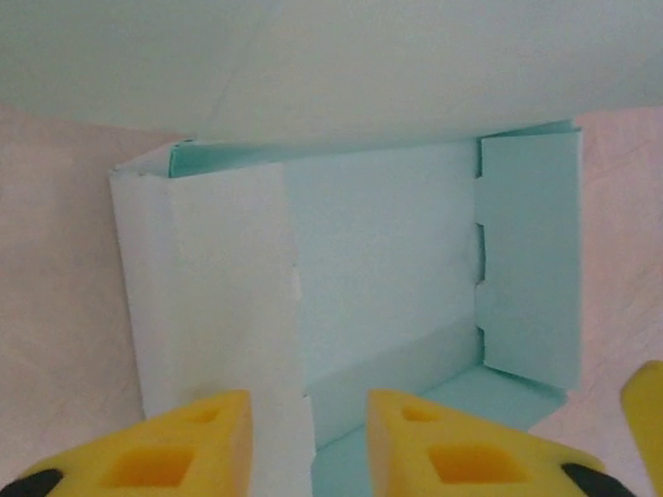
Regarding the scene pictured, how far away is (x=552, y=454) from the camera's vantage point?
0.223ft

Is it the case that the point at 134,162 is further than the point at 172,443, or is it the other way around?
the point at 134,162

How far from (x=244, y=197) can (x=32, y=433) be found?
77mm

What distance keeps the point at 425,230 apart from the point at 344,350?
0.056m

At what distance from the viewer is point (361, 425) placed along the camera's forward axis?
186mm

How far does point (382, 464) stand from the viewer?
0.262 feet

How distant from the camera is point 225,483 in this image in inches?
2.69

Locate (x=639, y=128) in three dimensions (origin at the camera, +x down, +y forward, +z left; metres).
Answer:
(-0.074, 0.311, -0.190)

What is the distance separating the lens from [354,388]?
18.1cm

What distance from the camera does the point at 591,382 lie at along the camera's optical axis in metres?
0.312

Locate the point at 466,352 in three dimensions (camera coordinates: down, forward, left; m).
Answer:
(0.045, 0.223, -0.059)

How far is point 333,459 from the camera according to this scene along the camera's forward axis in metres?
0.168

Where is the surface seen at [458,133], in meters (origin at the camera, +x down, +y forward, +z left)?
(-0.041, 0.177, -0.045)

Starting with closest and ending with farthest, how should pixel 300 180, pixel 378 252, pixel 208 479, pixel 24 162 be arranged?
pixel 208 479, pixel 24 162, pixel 300 180, pixel 378 252

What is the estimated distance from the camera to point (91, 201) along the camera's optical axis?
4.54 inches

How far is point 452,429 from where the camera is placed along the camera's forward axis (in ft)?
0.246

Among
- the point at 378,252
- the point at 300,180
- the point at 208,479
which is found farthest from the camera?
the point at 378,252

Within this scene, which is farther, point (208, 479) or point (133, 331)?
point (133, 331)

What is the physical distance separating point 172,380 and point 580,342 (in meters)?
0.157

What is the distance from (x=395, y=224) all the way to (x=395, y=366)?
5.5 cm

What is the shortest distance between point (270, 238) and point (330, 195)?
0.057 metres

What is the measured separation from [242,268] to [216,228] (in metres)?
0.011

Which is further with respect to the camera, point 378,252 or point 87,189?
point 378,252
